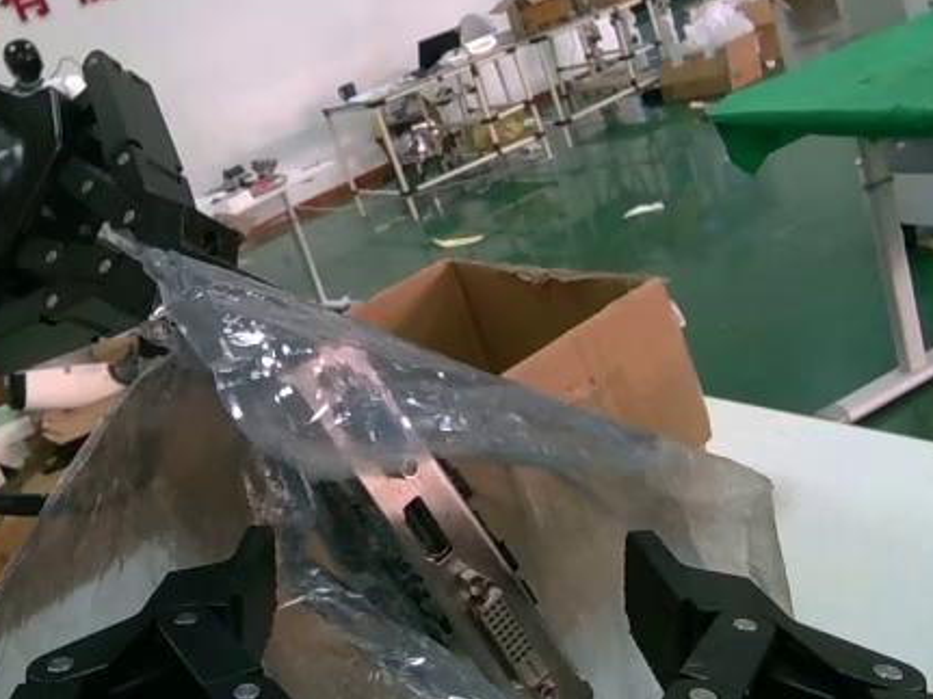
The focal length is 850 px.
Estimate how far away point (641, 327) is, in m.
0.57
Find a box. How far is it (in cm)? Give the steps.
Position in the image: (728, 70)
Opposite edges: (663, 88), (759, 56)
Span in pixels = √((759 − 663)² + (88 − 56)²) = 101 px
Actual span ≈ 55.4 cm
Depth = focal length × actual span ÷ span in pixels = 850 × 55.4 ÷ 101 = 466.2 cm
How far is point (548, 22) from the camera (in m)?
4.92
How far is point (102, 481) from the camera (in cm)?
23.0
